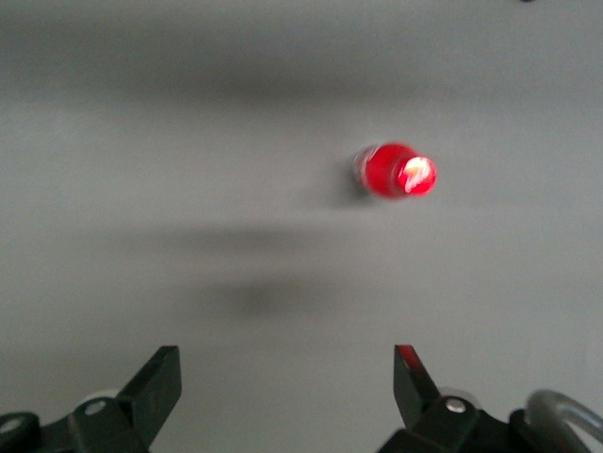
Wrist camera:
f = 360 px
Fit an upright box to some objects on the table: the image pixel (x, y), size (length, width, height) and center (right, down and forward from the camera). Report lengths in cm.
- red bottle: [391, 170]; [4.4, 4.1, 16.6]; [7.3, -5.4, 33.9] cm

